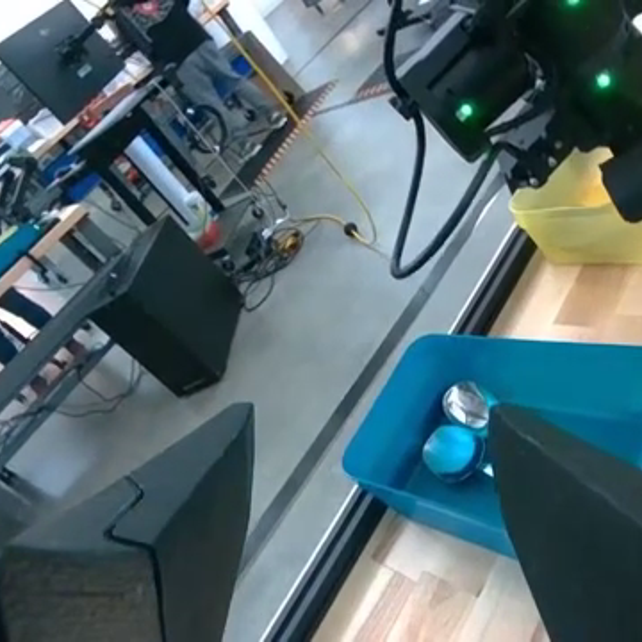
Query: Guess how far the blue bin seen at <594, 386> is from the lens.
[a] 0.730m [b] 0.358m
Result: [b] 0.358m
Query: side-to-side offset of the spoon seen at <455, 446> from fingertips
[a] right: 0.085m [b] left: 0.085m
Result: [a] right: 0.085m
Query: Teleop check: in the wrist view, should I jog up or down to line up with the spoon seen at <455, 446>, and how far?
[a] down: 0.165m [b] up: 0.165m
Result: [a] down: 0.165m
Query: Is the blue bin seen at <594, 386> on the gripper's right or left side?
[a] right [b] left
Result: [a] right
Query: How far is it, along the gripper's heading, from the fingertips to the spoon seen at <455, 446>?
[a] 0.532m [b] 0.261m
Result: [b] 0.261m
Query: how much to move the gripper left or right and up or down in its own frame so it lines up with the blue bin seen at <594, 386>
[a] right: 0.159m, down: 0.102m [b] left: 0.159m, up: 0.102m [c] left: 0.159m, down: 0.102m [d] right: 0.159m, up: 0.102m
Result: [a] right: 0.159m, down: 0.102m
